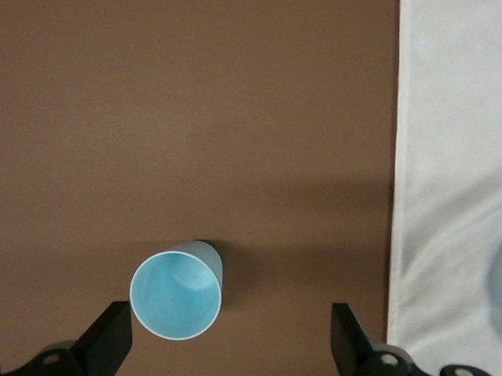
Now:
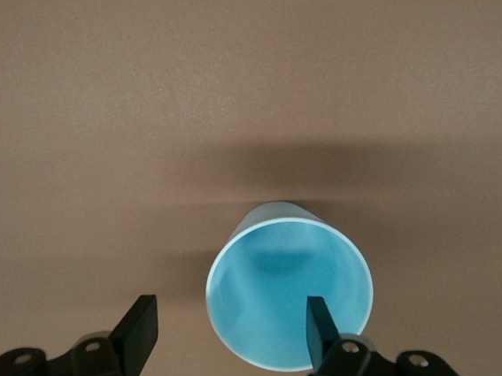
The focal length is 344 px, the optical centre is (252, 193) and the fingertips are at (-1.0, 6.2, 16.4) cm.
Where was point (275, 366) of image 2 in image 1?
[170, 336]
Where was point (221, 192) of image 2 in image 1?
[162, 232]
